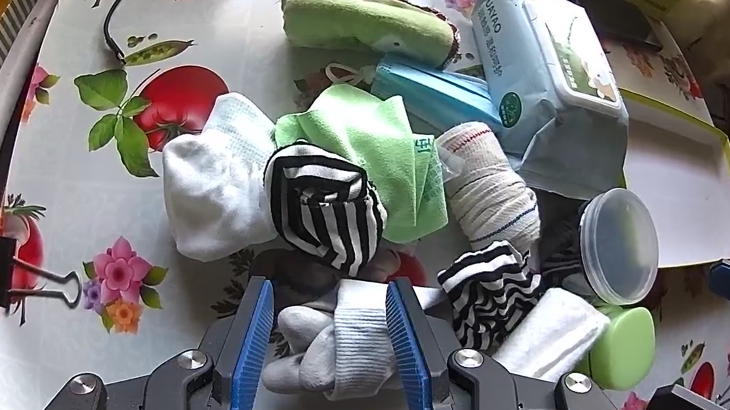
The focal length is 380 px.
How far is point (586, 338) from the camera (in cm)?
15.5
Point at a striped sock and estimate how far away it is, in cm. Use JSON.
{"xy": [323, 211], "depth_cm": 16.8}
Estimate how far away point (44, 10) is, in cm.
26.5
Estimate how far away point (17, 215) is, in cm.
19.9
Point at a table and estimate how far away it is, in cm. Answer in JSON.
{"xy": [98, 180], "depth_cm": 21.3}
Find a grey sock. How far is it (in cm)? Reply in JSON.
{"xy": [341, 345], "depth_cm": 15.7}
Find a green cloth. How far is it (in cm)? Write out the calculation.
Pixel: (378, 156)
Edge pixels: (314, 101), (447, 214)
Span in the image = sqrt((447 - 314)**2 + (214 - 101)**2) = 175 px
Actual span ~ 9.6 cm
Distance from the camera = focal length * actual span / span in the image = 380 * 9.6 / 175 = 20.8 cm
